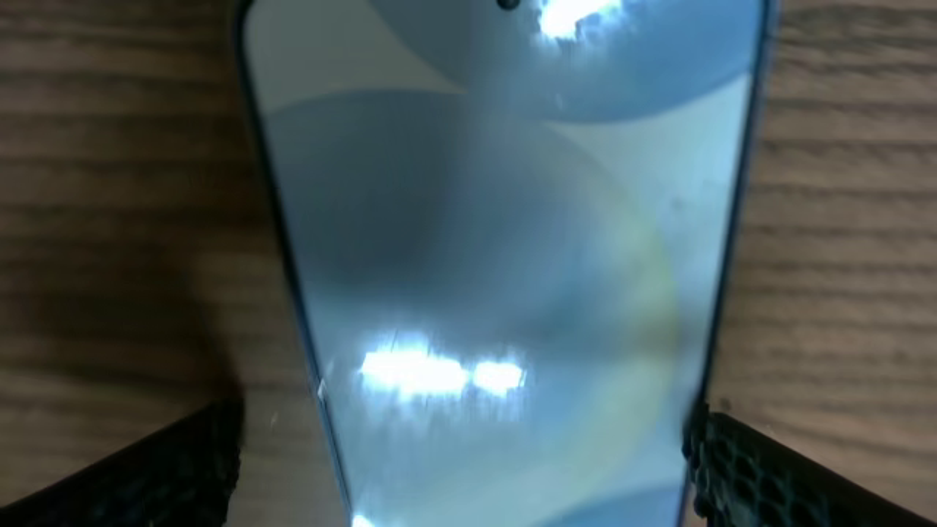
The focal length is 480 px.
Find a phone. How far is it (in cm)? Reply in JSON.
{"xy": [505, 138], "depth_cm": 7.8}
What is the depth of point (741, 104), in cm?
8.0
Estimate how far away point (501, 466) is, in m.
0.10
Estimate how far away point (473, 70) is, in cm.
7.3
